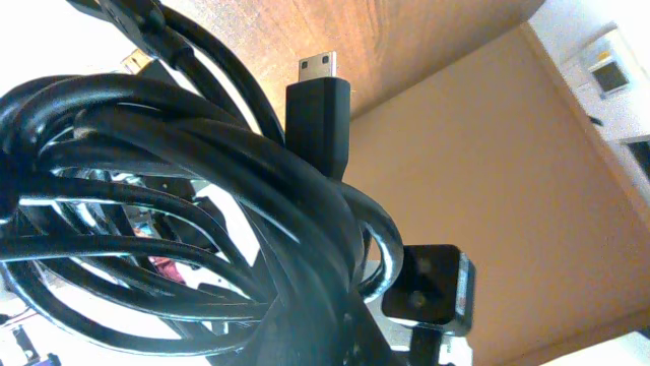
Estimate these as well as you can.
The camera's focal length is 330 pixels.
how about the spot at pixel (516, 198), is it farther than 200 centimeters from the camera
No.
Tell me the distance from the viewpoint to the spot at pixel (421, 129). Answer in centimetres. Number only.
92.5
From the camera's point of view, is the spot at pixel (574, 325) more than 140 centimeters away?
No.
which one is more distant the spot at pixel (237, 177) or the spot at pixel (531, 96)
spot at pixel (531, 96)
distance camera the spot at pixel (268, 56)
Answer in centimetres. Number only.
38.5
